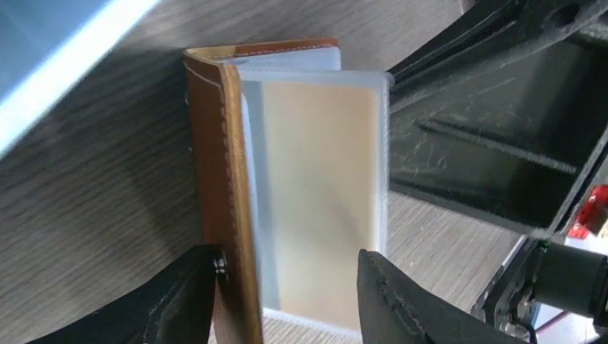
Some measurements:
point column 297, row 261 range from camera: 6 in.
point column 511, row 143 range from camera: 6 in.
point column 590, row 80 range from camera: 6 in.
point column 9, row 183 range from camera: 5 in.
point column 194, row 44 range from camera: 7 in.
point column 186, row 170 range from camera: 7 in.
